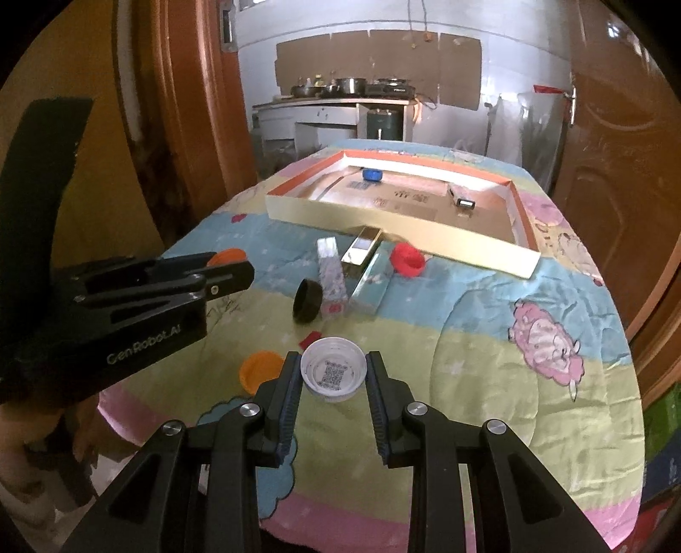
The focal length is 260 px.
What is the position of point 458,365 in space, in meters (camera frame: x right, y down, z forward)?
(0.079, 0.047, 0.152)

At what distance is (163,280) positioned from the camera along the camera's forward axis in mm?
142

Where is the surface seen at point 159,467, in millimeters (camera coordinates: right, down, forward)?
(-44, 44, 43)

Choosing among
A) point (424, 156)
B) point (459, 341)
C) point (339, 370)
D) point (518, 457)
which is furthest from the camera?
point (424, 156)

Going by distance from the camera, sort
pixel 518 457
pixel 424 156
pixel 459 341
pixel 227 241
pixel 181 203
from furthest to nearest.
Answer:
pixel 424 156, pixel 181 203, pixel 227 241, pixel 459 341, pixel 518 457

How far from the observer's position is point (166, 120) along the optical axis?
0.235 m

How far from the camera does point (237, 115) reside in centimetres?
32.2

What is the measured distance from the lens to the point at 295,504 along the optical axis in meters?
0.099

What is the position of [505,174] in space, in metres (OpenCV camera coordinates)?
(0.385, -0.265, 0.460)

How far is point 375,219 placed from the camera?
0.799 feet

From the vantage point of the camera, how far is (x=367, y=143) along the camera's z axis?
2.041 feet

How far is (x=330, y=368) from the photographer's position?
11.7 cm

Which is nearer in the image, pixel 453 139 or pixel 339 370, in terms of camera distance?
pixel 339 370

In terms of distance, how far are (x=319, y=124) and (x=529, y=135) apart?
158.5cm

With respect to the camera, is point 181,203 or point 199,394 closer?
point 199,394

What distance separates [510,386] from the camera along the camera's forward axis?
0.442ft

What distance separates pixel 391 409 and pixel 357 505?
7.2 centimetres

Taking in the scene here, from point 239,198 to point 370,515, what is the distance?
15.63 inches

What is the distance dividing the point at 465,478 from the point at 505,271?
185 millimetres

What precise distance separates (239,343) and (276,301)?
0.150ft

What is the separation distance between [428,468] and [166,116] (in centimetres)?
40.5

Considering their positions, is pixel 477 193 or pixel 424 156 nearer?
pixel 477 193

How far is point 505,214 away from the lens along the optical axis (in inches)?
11.58
